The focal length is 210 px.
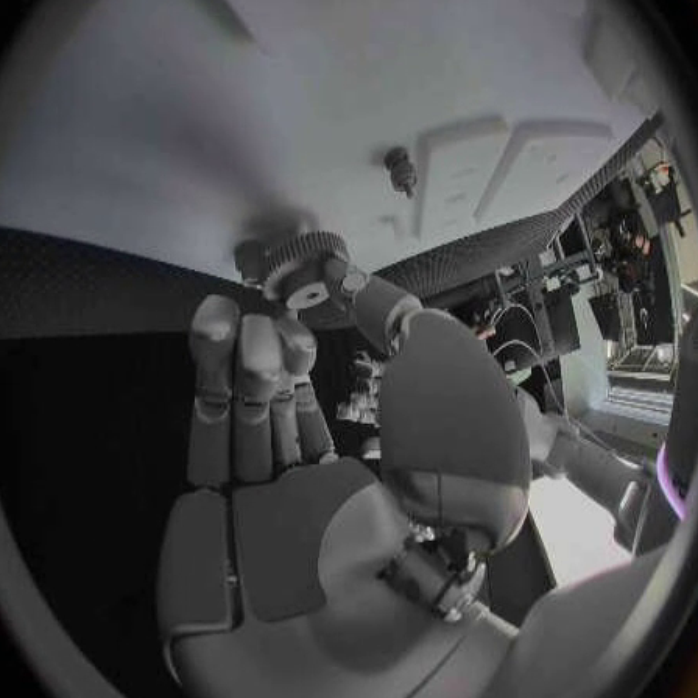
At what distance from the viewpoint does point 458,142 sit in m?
0.079

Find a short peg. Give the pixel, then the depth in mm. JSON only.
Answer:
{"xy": [399, 167], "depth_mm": 89}

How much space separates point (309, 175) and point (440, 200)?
0.099 metres

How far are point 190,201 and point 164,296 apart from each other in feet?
0.361

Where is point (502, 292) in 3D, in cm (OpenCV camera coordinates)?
(84.6, -24.1, 96.1)

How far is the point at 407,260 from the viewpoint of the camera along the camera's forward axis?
0.896ft

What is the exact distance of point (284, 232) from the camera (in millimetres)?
127

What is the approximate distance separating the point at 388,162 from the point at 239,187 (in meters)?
0.078

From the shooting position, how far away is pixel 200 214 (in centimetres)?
8.2

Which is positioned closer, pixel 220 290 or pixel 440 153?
pixel 440 153

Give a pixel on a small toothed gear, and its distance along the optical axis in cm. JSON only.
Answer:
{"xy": [304, 267], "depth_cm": 11.6}

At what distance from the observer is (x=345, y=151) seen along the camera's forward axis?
0.270ft

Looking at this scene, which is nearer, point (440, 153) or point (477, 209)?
point (440, 153)

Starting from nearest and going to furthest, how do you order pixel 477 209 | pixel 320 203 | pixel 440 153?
pixel 440 153, pixel 320 203, pixel 477 209

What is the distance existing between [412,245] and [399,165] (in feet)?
0.432

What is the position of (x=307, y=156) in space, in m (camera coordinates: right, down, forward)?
(-0.018, -0.070, 0.079)

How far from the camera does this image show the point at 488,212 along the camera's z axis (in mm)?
168

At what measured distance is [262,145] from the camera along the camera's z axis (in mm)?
65

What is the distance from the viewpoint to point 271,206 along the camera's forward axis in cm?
10.1
